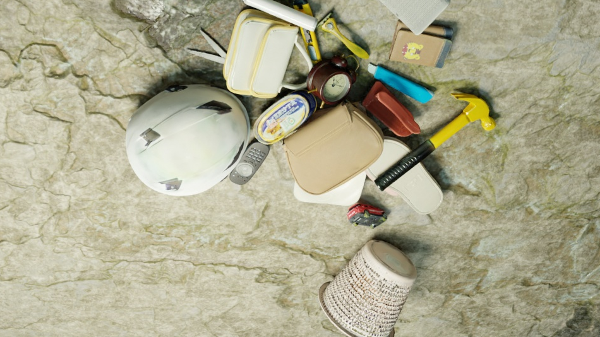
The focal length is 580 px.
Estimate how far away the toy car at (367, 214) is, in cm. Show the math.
Opposite edges: (347, 212), (386, 218)
Physical size parallel to the image plane: about 9.8 cm
Apparent size = sqrt((386 - 347)^2 + (218 - 212)^2) = 39 px
Depth = focal length * physical size / apparent size = 580 * 9.8 / 39 = 145.7 cm
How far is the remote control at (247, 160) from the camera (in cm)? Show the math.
Opposite edges: (263, 143), (235, 184)
Physical size parallel to the image plane: about 11.1 cm
Apparent size = sqrt((263 - 235)^2 + (184 - 143)^2) = 50 px
Depth = focal length * physical size / apparent size = 580 * 11.1 / 50 = 128.8 cm
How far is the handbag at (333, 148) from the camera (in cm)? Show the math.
Opposite edges: (291, 172), (376, 123)
Physical size parallel to the image plane: about 20.4 cm
Apparent size = sqrt((376 - 291)^2 + (172 - 123)^2) = 98 px
Depth = focal length * physical size / apparent size = 580 * 20.4 / 98 = 120.7 cm
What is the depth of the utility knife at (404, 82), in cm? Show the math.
Opposite edges: (367, 66), (430, 99)
Physical size parallel to the image plane: about 15.1 cm
Apparent size = sqrt((430 - 367)^2 + (99 - 66)^2) = 71 px
Depth = focal length * physical size / apparent size = 580 * 15.1 / 71 = 123.4 cm
